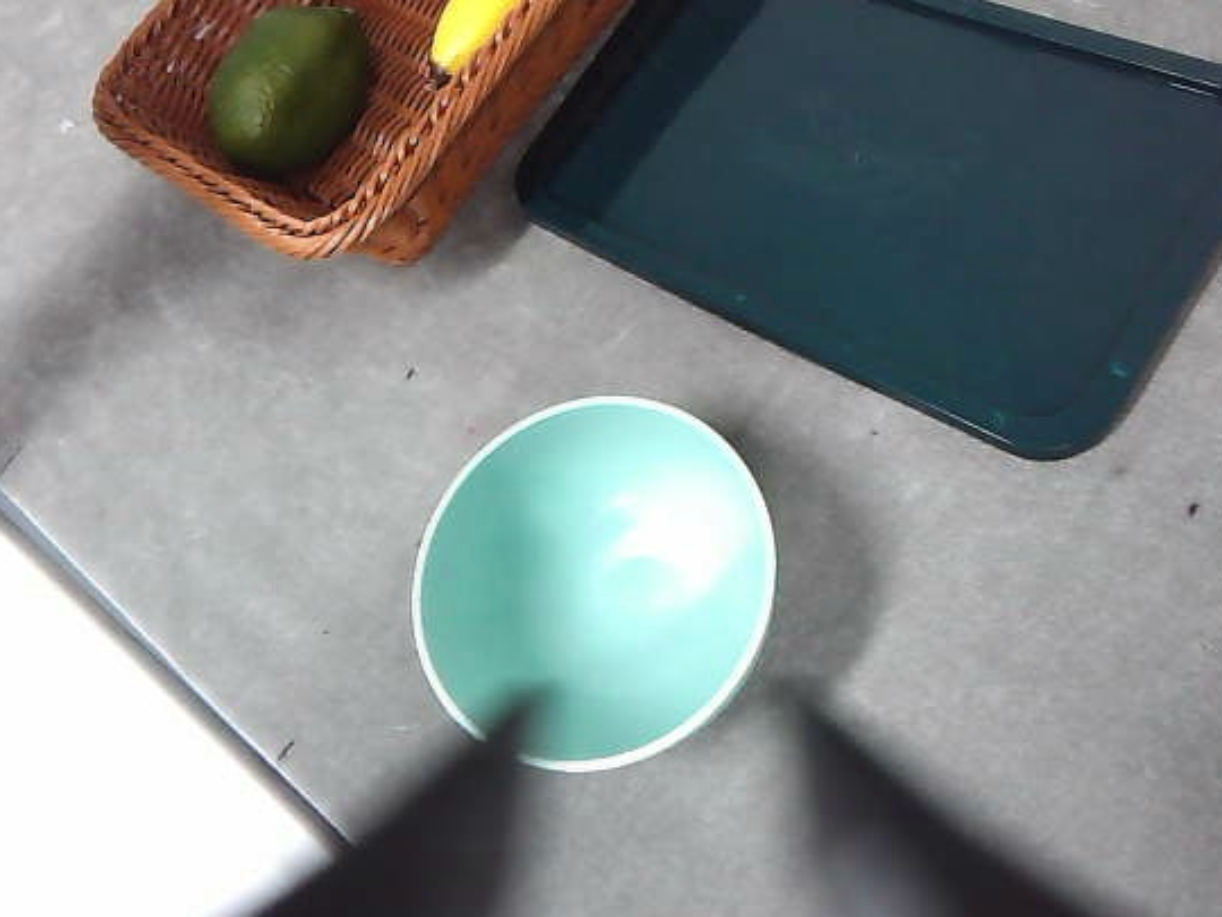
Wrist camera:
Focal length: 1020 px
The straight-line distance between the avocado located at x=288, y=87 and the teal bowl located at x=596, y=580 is two hundred sixty-eight millimetres.
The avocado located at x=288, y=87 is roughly sixty-nine millimetres across.
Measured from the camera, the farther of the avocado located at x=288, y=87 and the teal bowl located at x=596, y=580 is the avocado.
